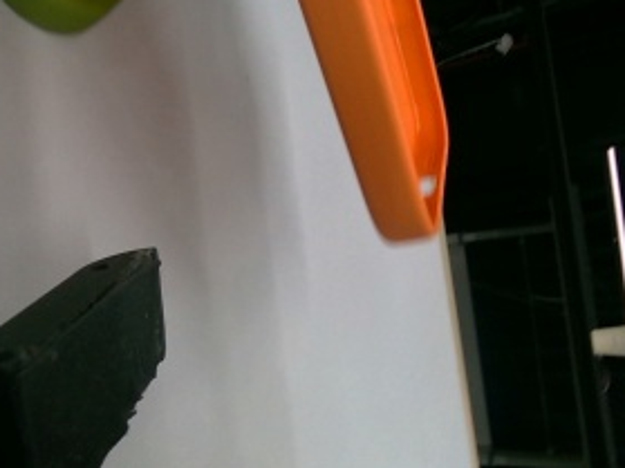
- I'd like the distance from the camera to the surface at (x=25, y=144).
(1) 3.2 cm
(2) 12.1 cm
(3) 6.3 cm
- 2
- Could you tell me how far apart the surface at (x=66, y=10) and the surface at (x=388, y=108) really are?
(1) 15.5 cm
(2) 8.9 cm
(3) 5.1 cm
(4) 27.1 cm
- 2
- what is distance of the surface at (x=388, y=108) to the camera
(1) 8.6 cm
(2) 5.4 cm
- 1
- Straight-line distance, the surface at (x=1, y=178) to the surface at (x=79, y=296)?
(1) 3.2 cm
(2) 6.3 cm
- 2
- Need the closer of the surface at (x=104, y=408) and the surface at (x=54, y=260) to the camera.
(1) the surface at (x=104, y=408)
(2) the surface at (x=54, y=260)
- 1
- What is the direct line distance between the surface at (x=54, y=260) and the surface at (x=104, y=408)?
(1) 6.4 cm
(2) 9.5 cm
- 1
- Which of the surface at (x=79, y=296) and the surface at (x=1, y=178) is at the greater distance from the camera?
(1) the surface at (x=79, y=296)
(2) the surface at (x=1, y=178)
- 2
